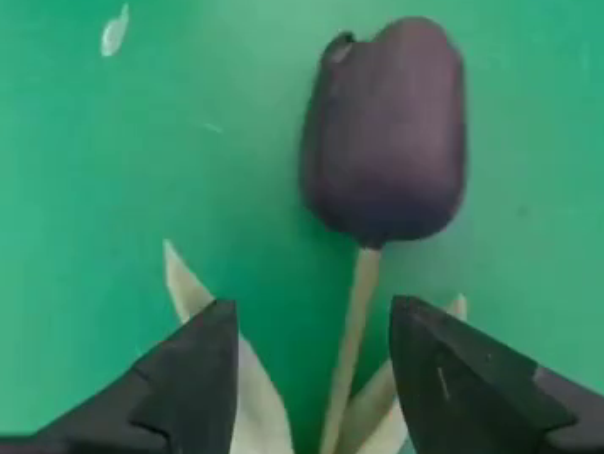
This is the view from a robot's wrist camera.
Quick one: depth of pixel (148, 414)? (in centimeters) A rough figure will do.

About 6 centimeters

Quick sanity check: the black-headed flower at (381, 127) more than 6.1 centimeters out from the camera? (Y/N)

Y

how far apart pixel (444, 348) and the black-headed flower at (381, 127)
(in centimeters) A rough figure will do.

About 5 centimeters

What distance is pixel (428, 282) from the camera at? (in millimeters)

About 131 millimeters

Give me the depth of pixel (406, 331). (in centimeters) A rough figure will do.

About 10 centimeters

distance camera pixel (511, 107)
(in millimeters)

About 134 millimeters

